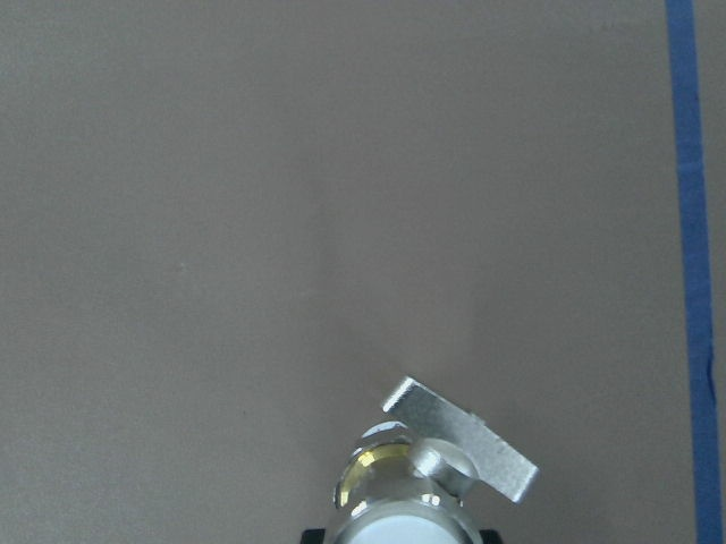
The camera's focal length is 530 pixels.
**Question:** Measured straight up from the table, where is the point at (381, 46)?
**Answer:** approximately 0 cm

